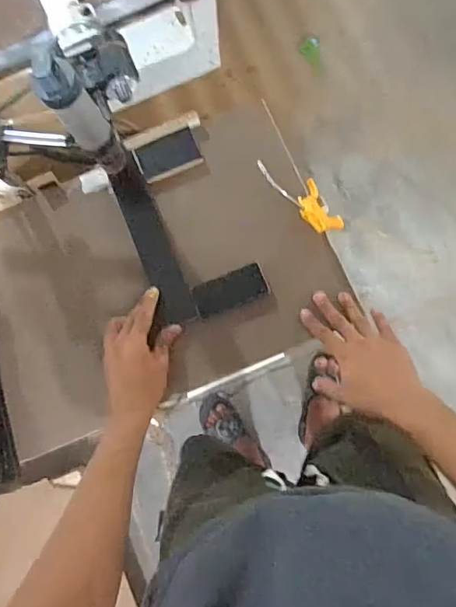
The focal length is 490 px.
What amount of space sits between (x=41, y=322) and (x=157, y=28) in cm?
73.2

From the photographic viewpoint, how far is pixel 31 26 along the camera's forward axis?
94.0cm

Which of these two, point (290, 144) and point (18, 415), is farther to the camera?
point (290, 144)

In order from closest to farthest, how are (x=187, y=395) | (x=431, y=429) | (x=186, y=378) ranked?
(x=431, y=429) → (x=186, y=378) → (x=187, y=395)

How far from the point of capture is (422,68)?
5.977 feet

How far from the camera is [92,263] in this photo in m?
0.770

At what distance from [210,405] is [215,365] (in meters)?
0.886

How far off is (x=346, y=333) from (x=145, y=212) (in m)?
0.347

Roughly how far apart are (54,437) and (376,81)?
1710 millimetres

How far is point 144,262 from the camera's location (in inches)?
29.63

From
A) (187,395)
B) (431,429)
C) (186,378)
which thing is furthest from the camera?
(187,395)

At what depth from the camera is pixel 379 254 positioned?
63.33 inches

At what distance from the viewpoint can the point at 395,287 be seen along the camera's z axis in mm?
1628

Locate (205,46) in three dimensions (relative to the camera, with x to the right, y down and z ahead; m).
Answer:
(-0.053, -0.616, 1.123)

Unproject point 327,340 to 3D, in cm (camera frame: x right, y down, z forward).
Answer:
(13.9, 5.1, 70.4)

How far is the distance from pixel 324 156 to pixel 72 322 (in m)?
1.206

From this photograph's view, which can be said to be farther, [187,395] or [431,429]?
[187,395]

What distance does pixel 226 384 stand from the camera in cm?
163.3

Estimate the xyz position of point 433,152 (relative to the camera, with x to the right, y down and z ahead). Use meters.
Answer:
(0.747, -0.553, 1.795)

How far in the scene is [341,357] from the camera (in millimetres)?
687

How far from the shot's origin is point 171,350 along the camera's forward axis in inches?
28.60

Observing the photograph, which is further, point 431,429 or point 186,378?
point 186,378

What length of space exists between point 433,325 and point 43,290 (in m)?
1.309
